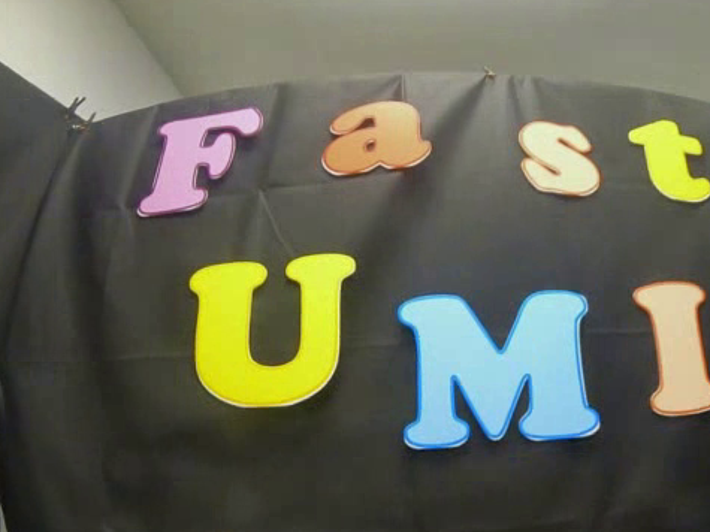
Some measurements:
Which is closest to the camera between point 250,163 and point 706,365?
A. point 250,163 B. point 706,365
B
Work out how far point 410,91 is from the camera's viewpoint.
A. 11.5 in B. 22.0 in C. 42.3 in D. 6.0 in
C
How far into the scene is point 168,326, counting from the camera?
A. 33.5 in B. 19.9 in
A
